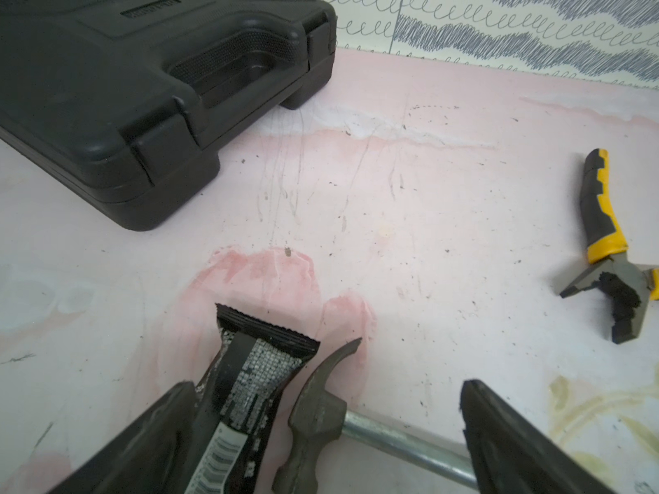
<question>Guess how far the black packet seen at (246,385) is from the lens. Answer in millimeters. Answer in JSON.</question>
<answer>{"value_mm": 118}</answer>
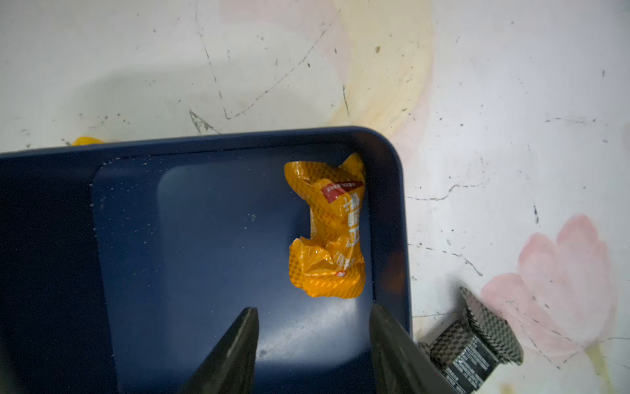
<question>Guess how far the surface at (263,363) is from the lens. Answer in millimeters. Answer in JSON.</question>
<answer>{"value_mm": 159}</answer>
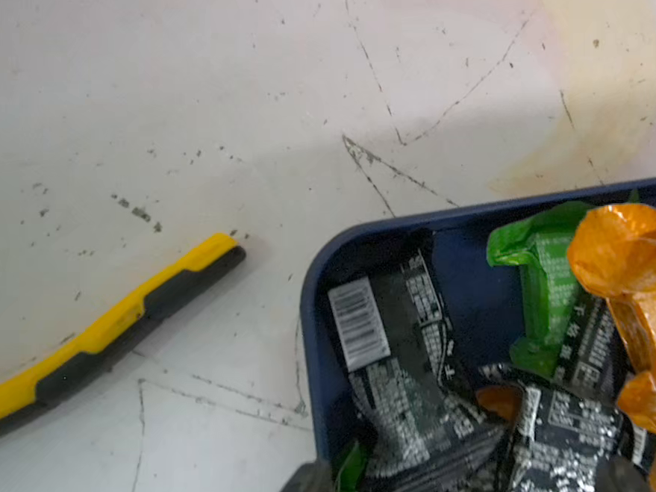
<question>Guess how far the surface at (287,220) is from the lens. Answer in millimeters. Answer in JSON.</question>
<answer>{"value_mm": 205}</answer>
